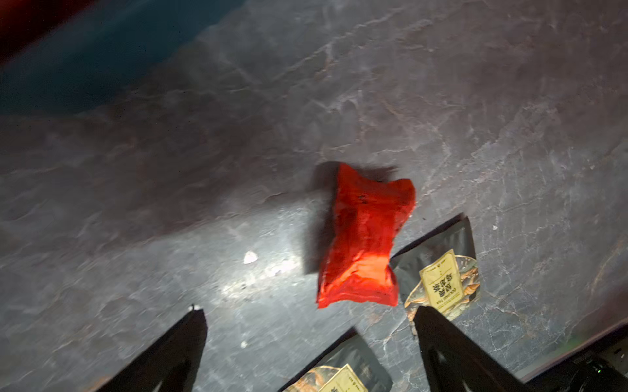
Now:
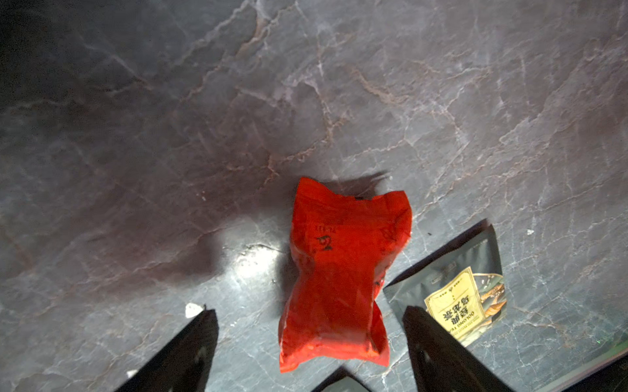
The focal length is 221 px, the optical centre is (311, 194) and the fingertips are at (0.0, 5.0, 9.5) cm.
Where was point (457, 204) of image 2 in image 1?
[443, 198]
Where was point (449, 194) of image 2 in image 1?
[438, 189]
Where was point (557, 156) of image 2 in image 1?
[510, 171]
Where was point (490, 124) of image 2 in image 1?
[465, 143]
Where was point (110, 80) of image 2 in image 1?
[233, 83]
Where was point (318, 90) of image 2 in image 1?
[357, 106]
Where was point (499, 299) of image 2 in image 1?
[474, 281]
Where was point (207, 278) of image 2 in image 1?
[266, 231]
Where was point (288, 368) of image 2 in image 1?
[324, 302]
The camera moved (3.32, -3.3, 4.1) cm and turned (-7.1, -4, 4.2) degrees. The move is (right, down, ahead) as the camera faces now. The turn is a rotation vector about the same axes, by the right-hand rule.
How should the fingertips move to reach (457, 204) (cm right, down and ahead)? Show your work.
In image 1: (443, 198)
Lens distortion: small
With the camera's turn undone = (443, 198) rotated by (7.1, 4, -4.2) degrees = (465, 159)
Shift in y = 159 − 204 = -45 px
Pixels from centre = 159 − 194 = -35 px
Depth = (focal length × move down − pixels from centre × move ahead) ÷ shift = (221 × (-3.3) − (-35) × 4.1) ÷ (-45) = (-729.3 − (-143.5)) ÷ (-45) = -585.8 ÷ (-45) = 13.0 cm
Right of the camera = (x − centre x) × depth ÷ focal length = (457 − 311) × 13.0 ÷ 221 = 8.6 cm
Down from the camera = (y − centre y) × depth ÷ focal length = (204 − 194) × 13.0 ÷ 221 = 0.6 cm
From the fingertips = (right, down, depth) − fingertips = (8.6, 0.6, 13.0) − (0.0, 5.0, 9.5) = (8.6, -4.4, 3.5) cm
Would the fingertips close on that exact spot? no
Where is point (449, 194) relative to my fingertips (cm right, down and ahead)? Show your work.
In image 1: (438, 189)
Lens distortion: small
With the camera's turn undone = (438, 189) rotated by (7.1, 4, -4.2) degrees = (460, 150)
Shift in y = 150 − 194 = -44 px
Pixels from centre = 150 − 194 = -44 px
Depth = (focal length × move down − pixels from centre × move ahead) ÷ shift = (221 × (-3.3) − (-44) × 4.1) ÷ (-44) = (-729.3 − (-180.4)) ÷ (-44) = -548.9 ÷ (-44) = 12.5 cm
Right of the camera = (x − centre x) × depth ÷ focal length = (449 − 311) × 12.5 ÷ 221 = 7.8 cm
Down from the camera = (y − centre y) × depth ÷ focal length = (194 − 194) × 12.5 ÷ 221 = 0.0 cm
From the fingertips = (right, down, depth) − fingertips = (7.8, 0.0, 12.5) − (0.0, 5.0, 9.5) = (7.8, -5.0, 3.0) cm
Would the fingertips close on that exact spot? no
